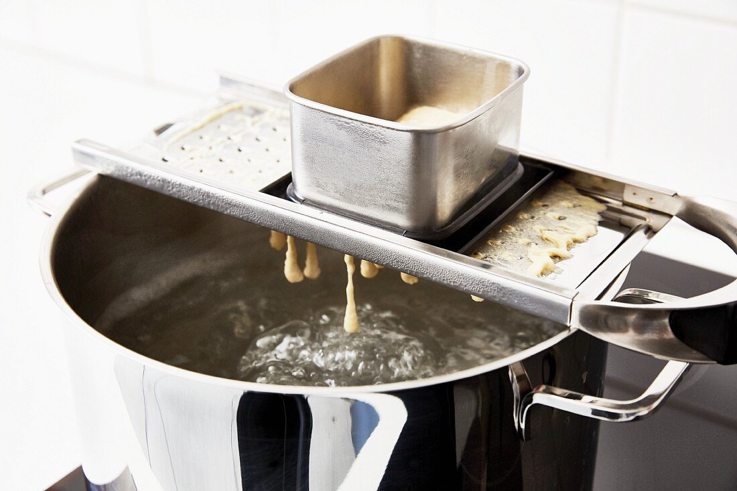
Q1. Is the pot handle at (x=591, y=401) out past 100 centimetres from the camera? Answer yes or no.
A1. No

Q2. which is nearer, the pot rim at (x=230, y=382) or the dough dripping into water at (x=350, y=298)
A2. pot rim

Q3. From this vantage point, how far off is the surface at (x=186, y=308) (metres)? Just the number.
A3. 0.77

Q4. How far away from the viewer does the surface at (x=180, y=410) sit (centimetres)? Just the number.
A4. 54

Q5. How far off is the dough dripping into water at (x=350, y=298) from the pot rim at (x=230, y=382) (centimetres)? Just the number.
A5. 14

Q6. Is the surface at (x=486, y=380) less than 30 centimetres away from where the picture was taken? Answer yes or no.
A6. No

